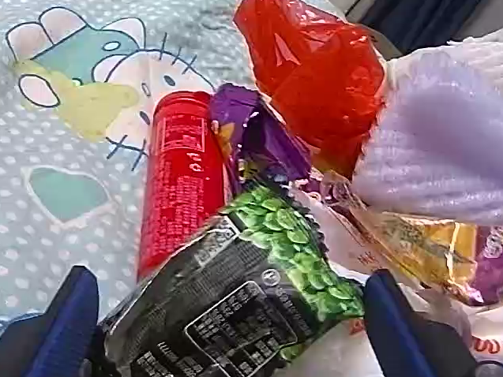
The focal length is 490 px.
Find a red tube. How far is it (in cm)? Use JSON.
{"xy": [185, 191], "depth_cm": 16.3}
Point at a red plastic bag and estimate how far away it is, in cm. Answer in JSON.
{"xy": [316, 66], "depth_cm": 18.5}
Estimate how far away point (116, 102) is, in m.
0.206
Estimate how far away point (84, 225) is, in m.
0.154
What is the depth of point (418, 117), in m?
0.169
